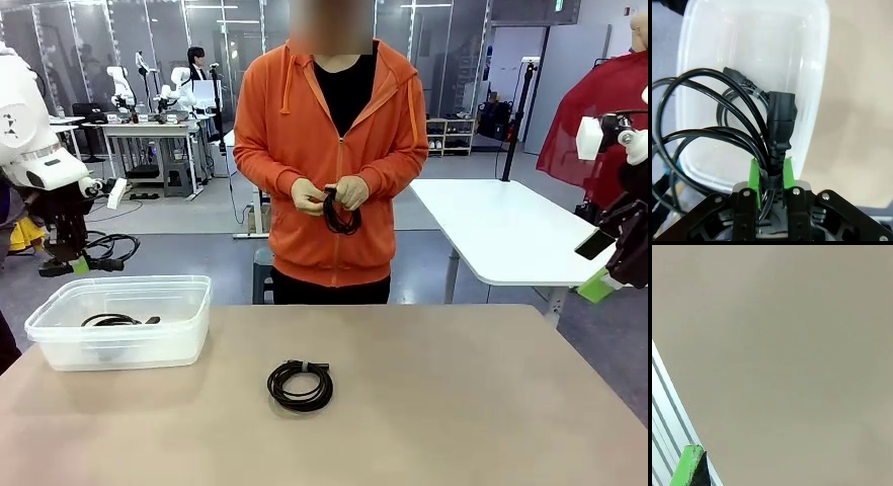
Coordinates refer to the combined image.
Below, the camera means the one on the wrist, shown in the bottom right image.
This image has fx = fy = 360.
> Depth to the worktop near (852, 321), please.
492 mm or so.
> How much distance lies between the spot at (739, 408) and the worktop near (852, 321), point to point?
Around 196 mm.
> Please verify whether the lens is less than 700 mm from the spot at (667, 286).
yes
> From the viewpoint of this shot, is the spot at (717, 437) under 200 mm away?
no
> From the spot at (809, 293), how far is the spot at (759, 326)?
It's about 82 mm.
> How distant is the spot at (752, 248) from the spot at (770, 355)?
approx 153 mm
